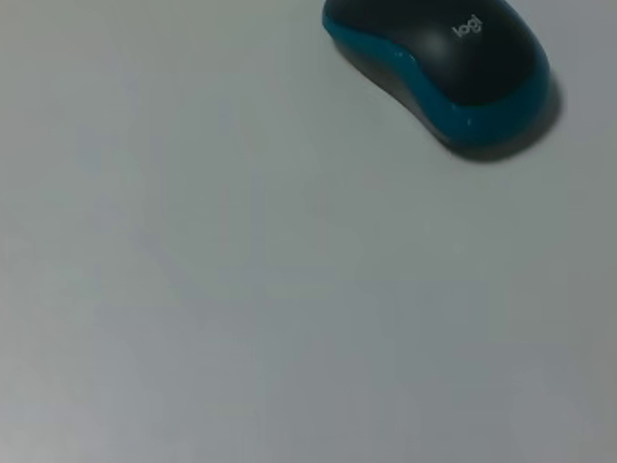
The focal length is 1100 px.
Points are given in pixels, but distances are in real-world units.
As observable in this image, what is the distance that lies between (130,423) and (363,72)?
15.7cm

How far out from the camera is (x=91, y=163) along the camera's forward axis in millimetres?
408

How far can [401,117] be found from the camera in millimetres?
413

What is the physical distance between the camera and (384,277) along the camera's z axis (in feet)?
1.253

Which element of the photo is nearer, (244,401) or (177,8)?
(244,401)

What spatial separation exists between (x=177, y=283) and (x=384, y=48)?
4.42 inches

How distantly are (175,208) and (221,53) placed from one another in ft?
0.232

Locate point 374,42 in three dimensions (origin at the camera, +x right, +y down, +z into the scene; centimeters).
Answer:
(2.4, -6.9, 40.0)

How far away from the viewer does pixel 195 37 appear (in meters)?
0.434

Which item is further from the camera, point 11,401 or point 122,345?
point 122,345

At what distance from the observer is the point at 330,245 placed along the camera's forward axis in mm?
388

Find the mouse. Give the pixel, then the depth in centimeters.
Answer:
[445, 50], 38.5 centimeters

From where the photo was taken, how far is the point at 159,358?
0.371 meters

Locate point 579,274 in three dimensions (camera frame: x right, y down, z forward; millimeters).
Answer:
(94, 15, 380)

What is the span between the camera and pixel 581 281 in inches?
14.91

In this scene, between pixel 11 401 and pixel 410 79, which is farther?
pixel 410 79

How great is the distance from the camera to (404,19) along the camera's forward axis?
393 millimetres

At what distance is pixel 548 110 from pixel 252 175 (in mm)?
115
